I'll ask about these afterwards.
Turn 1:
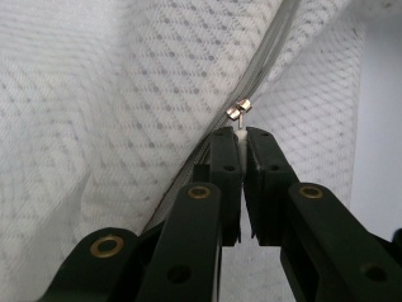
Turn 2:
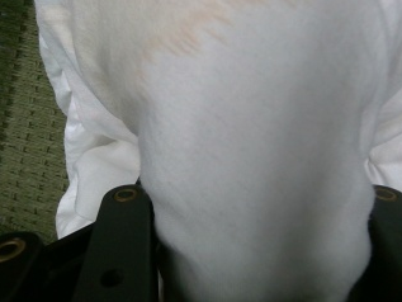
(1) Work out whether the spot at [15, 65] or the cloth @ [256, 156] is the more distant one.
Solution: the spot at [15, 65]
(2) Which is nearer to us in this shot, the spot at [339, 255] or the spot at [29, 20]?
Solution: the spot at [339, 255]
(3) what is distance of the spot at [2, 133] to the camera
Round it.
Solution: 11 in
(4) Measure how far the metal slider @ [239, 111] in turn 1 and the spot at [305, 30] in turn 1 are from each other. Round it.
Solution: 2 in
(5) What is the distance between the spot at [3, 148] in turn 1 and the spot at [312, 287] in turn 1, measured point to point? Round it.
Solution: 5 in
